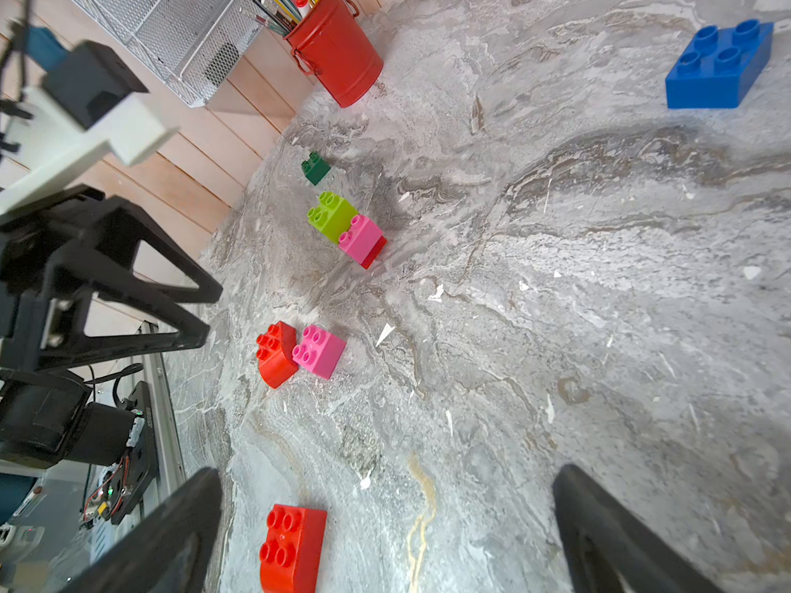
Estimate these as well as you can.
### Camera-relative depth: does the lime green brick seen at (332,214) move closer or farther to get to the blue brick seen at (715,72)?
closer

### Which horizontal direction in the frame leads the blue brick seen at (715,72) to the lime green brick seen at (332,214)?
left

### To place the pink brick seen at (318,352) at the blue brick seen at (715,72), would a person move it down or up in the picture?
up

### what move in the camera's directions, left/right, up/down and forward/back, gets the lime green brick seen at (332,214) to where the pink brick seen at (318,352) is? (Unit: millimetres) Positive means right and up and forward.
[-10, -104, -6]

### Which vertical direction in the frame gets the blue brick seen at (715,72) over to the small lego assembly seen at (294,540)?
down

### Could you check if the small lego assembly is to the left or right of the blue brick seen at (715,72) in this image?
left

